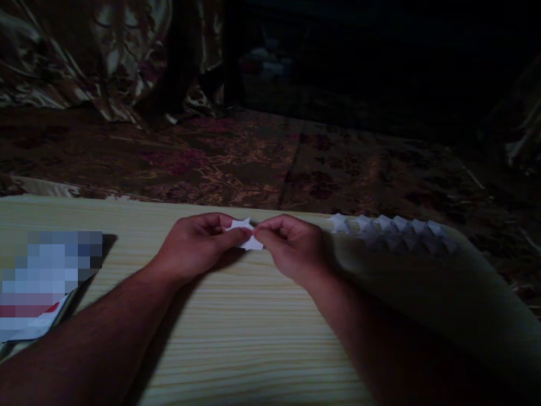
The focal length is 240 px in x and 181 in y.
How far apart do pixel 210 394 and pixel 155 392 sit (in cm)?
4.8

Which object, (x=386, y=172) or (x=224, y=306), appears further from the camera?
(x=386, y=172)

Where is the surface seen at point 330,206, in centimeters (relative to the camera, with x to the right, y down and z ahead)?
(18.6, 1.6, 74.7)

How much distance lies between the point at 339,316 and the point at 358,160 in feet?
3.109

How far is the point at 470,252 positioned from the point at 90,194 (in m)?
0.879

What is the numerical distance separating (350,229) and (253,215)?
0.551ft

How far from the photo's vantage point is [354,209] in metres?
0.750

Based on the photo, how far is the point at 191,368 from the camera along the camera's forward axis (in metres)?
0.207

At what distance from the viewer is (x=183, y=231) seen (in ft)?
0.866

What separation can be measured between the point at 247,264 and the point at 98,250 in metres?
0.202

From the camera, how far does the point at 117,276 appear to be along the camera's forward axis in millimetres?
286

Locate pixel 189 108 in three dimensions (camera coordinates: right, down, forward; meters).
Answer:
(-0.354, -0.543, 1.152)

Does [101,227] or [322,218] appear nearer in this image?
[101,227]

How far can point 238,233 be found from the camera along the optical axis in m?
0.281

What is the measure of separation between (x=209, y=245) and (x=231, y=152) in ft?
2.512

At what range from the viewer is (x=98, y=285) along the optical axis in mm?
272

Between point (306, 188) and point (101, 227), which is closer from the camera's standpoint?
point (101, 227)

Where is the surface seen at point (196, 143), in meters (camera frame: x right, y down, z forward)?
(-0.277, -0.295, 0.967)

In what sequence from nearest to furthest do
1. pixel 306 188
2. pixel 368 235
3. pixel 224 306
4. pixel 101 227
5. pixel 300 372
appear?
1. pixel 300 372
2. pixel 224 306
3. pixel 101 227
4. pixel 368 235
5. pixel 306 188

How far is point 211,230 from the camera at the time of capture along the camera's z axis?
0.298m

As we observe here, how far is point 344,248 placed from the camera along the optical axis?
366mm

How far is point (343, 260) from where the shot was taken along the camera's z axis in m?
0.345

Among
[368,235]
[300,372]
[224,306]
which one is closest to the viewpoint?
[300,372]
